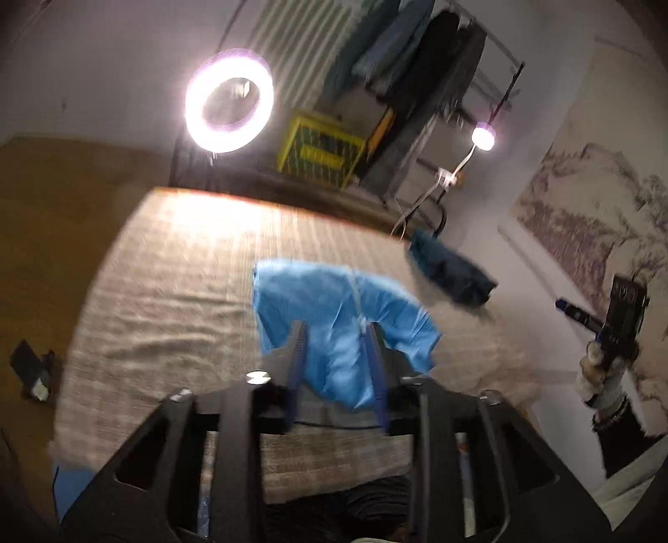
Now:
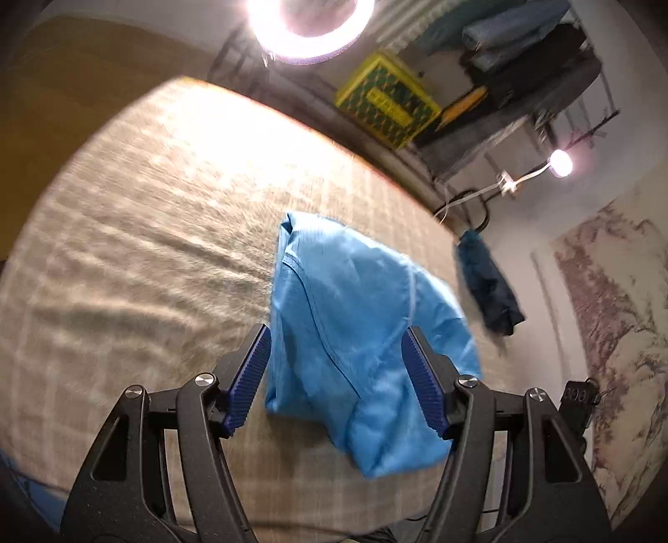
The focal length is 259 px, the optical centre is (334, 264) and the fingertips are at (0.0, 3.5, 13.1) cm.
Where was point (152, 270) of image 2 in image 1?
[180, 316]
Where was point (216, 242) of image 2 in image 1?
[214, 292]
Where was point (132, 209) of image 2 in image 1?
[157, 285]
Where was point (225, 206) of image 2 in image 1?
[215, 271]
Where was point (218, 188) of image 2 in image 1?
[207, 260]
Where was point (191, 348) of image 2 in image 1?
[213, 353]
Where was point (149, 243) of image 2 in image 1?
[174, 302]
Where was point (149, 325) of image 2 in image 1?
[186, 345]
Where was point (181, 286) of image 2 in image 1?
[200, 321]
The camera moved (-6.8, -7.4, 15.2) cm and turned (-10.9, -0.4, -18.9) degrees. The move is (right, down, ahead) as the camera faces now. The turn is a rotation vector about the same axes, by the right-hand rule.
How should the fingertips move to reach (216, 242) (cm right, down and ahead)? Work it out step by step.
In image 1: (214, 292)
Lens distortion: small
Corrected for the turn = (214, 292) rotated by (10.9, 0.4, 18.9) degrees = (220, 203)
Disparity in y = 203 - 242 = -39 px
Pixels from centre = 203 - 264 = -61 px
Depth = (focal length × move down - pixels from centre × move ahead) / disparity = (259 × (-7.4) - (-61) × 15.2) / (-39) = (-1916.6 - (-927.2)) / (-39) = -989.4 / (-39) = 25.4 cm
Right of the camera ≈ -12.6 cm
Down from the camera ≈ -2.4 cm
Offset = (right, down, depth) - fingertips = (-12.6, -2.4, 25.4) - (0.0, 3.5, 13.1) = (-12.6, -5.9, 12.3) cm
Between the fingers? no
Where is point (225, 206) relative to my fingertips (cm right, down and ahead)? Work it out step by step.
In image 1: (215, 271)
Lens distortion: small
Corrected for the turn = (215, 271) rotated by (10.9, 0.4, 18.9) degrees = (226, 182)
Disparity in y = 182 - 206 = -24 px
Pixels from centre = 182 - 264 = -82 px
Depth = (focal length × move down - pixels from centre × move ahead) / disparity = (259 × (-7.4) - (-82) × 15.2) / (-24) = (-1916.6 - (-1246.4)) / (-24) = -670.2 / (-24) = 27.9 cm
Right of the camera ≈ -12.8 cm
Down from the camera ≈ -6.8 cm
Offset = (right, down, depth) - fingertips = (-12.8, -6.8, 27.9) - (0.0, 3.5, 13.1) = (-12.8, -10.3, 14.8) cm
Between the fingers? no
